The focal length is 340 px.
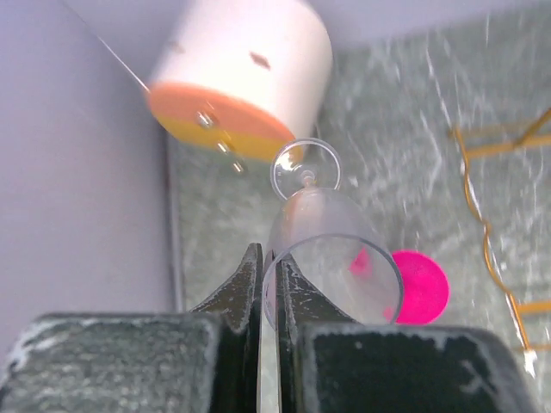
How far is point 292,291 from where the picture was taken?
0.096m

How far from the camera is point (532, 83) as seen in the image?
0.568 meters

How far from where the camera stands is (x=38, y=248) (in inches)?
13.98

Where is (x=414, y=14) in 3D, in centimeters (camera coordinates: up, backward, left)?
(34.8, -59.6, -25.0)

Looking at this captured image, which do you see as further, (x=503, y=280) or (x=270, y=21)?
(x=503, y=280)

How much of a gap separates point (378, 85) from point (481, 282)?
37.9cm

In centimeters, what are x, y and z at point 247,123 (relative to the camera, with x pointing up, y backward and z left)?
(10.5, -41.3, 3.3)

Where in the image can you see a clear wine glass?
(331,258)

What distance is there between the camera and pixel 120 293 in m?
0.474

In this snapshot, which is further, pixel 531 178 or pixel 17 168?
pixel 531 178

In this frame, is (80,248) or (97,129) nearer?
(80,248)

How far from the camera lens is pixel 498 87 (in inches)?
22.73

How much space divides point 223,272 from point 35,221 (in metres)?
0.297

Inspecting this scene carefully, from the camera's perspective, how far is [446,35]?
24.46 inches

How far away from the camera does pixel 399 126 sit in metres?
0.592

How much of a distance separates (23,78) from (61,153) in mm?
89

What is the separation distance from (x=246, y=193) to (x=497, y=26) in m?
0.548

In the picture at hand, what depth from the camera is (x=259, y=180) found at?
616 millimetres
